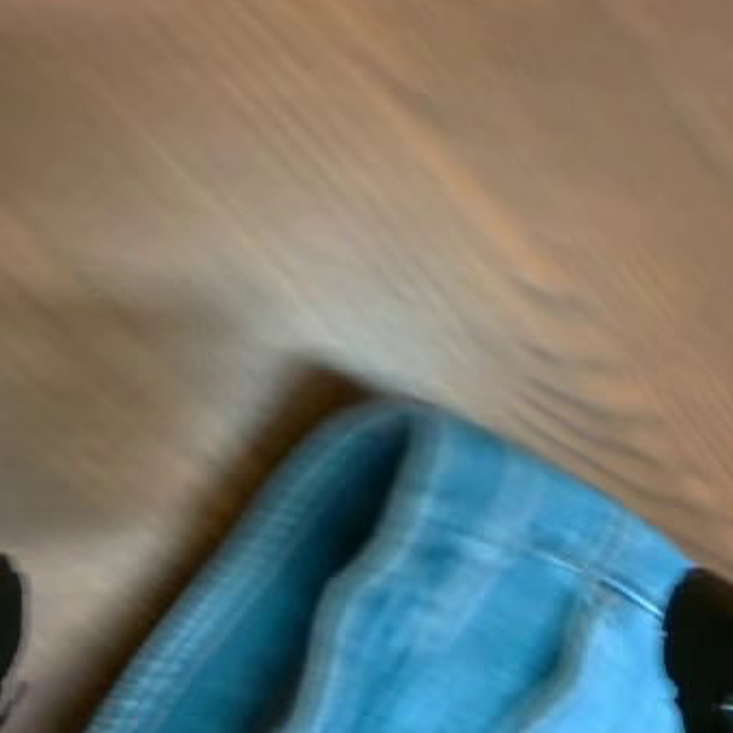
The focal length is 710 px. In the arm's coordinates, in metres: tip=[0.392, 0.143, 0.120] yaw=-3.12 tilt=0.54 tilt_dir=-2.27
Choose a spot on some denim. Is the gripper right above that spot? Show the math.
Denim: pixel (429, 591)
Going straight down, the gripper lands at: (189, 429)
Error right in the image ≈ 0.075 m
Error up in the image ≈ -0.055 m
Image right, in the arm's axes = (cos(yaw), sin(yaw)) = (cos(-3.12), sin(-3.12)) = (-1.000, -0.022)
Image up, in the arm's axes = (-sin(yaw), cos(yaw)) = (0.022, -1.000)
Move = error right * image right + error up * image up = 0.075 * (-1.000, -0.022) + (-0.055) * (0.022, -1.000) = (-0.076, 0.053) m
New position = tip + move = (0.392, 0.143) + (-0.076, 0.053) = (0.316, 0.196) m
Length of the move = sqrt((-0.076)^2 + 0.053^2) = 0.093 m
Lined up (within 0.02 m)? 0.093 >= 0.02, so no
